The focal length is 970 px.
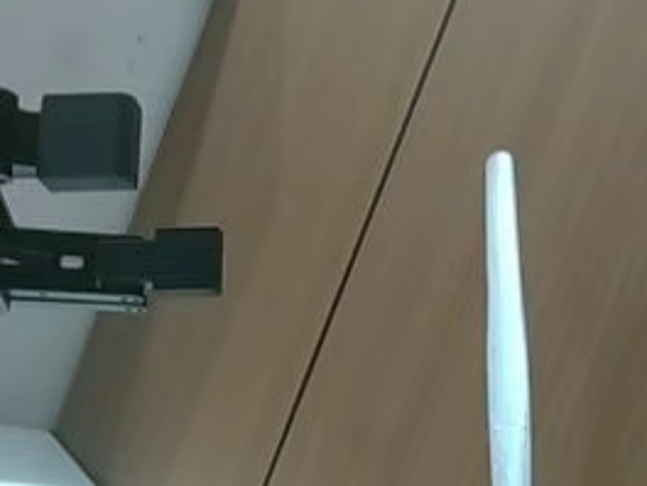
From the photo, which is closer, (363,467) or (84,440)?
(363,467)

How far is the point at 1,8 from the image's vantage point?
2.959ft

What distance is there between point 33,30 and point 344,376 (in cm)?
45.6

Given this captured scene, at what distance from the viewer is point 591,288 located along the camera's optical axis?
0.515 metres

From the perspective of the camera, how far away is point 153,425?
2.845 feet

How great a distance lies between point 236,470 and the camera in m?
0.746

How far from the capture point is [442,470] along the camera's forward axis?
57.2cm

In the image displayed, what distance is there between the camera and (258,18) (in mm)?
888

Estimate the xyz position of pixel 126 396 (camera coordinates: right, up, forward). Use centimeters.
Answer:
(-18.2, -14.5, 92.3)

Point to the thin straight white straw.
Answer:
[506, 359]

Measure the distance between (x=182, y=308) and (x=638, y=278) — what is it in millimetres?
482

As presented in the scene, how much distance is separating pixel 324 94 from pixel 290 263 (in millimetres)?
133

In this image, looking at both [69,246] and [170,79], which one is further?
[170,79]

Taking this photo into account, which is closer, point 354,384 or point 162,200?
point 354,384

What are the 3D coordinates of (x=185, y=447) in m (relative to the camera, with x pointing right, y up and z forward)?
(-0.115, -0.172, 0.817)

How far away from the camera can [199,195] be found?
0.900m

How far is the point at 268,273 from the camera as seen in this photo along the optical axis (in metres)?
0.777

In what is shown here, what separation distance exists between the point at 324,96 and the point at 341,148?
0.056 metres
